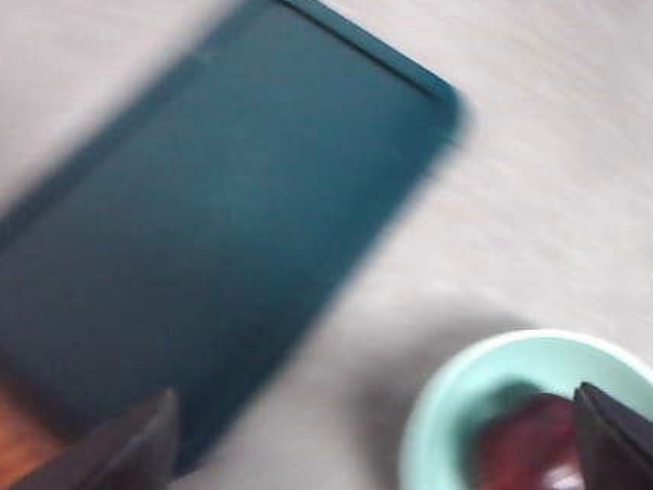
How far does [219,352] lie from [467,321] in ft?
0.41

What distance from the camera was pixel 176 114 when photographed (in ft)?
1.33

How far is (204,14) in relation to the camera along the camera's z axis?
1.432ft

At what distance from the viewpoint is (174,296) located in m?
0.36

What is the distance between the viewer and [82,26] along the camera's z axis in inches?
17.08

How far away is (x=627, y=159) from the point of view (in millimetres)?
391

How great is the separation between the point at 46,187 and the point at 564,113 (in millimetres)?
293

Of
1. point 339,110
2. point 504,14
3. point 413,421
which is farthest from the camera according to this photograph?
point 504,14

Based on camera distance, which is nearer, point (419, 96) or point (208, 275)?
point (208, 275)

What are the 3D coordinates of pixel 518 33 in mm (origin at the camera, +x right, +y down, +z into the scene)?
(120, -132, 429)

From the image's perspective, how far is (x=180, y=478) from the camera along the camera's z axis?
0.33 metres

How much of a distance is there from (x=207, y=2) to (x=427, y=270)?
0.723ft

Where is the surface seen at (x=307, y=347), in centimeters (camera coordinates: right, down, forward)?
(-0.9, 5.1, 35.0)

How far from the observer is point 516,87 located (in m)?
0.41

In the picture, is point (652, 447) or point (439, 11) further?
point (439, 11)

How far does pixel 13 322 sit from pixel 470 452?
9.02 inches

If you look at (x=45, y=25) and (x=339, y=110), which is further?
(x=45, y=25)

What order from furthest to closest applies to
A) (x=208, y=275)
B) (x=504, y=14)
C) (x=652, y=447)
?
(x=504, y=14) → (x=208, y=275) → (x=652, y=447)

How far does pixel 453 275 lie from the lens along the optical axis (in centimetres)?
36.5

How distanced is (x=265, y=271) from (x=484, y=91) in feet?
0.56

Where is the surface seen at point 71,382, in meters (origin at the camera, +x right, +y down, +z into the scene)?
(-0.120, 0.065, 0.342)

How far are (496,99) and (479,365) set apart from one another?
166 mm

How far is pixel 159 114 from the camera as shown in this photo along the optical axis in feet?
1.33
